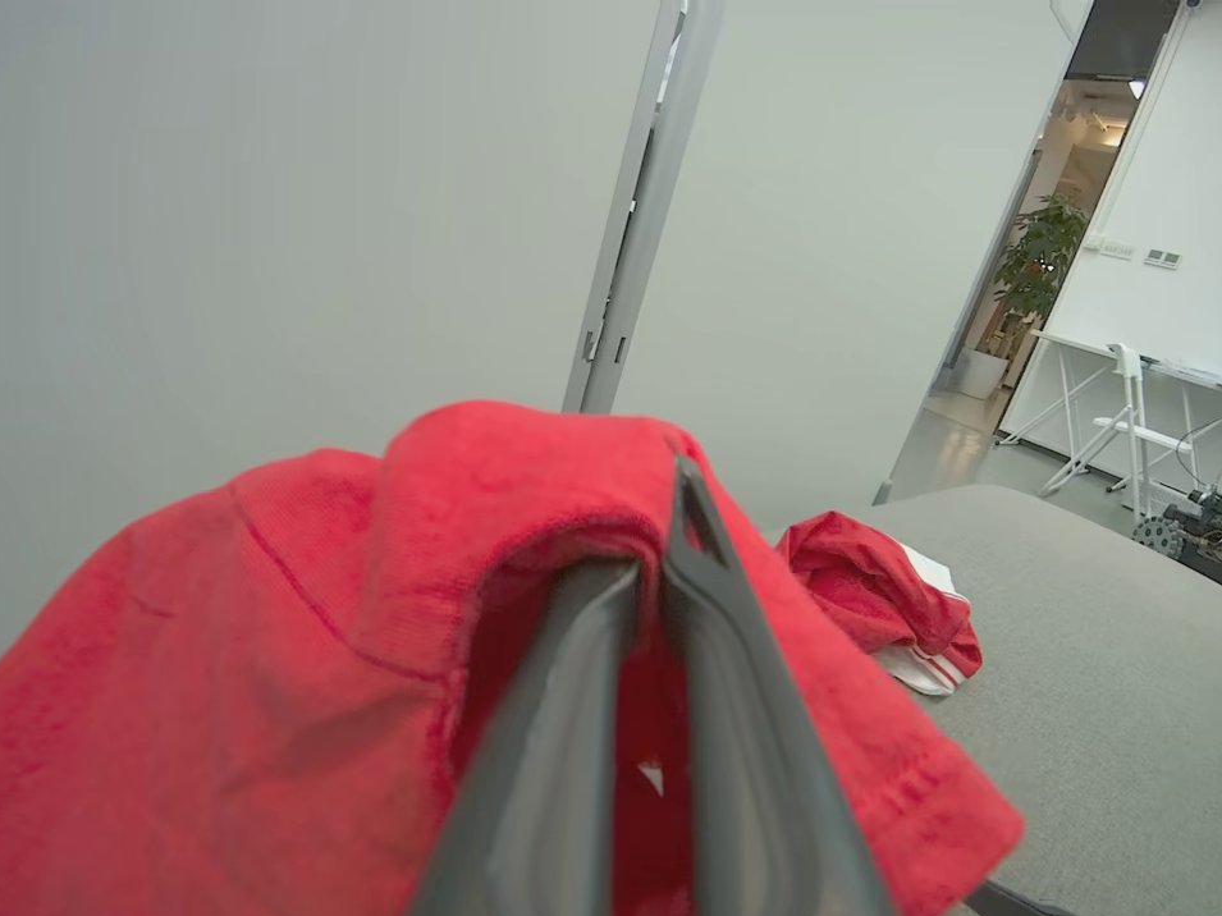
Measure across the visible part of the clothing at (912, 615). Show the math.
Actual span: about 17.3 cm
Opposite edges: (805, 521), (975, 671)
Span in the image = sqrt((975 - 805)^2 + (671 - 521)^2) = 227 px
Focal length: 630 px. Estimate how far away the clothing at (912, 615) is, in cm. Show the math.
Distance from the camera = focal length * actual span / span in the image = 630 * 17.3 / 227 = 48.0 cm
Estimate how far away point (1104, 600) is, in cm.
73.4
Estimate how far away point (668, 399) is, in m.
0.88
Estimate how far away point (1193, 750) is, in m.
0.49
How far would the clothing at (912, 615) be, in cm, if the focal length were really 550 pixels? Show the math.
Distance from the camera = focal length * actual span / span in the image = 550 * 17.3 / 227 = 41.9 cm
